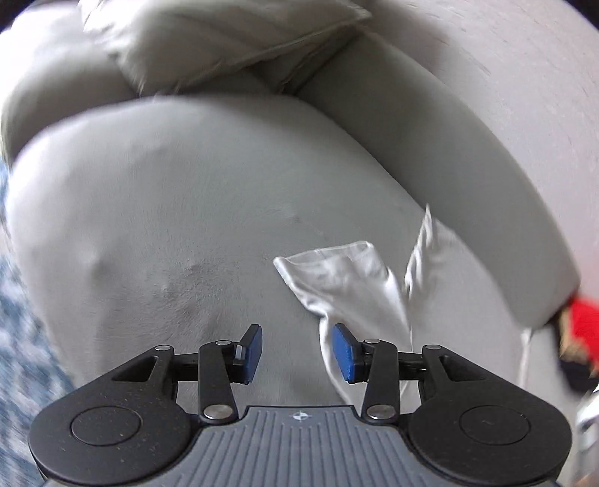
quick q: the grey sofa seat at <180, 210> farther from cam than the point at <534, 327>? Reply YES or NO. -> NO
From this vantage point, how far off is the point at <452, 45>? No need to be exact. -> About 18 inches from the camera.
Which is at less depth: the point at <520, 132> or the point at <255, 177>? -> The point at <255, 177> is in front.
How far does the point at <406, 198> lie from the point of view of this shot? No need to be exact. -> I'd say 19 inches.
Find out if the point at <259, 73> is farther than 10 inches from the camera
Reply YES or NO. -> YES
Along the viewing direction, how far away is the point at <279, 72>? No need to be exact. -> I'd estimate 19 inches.
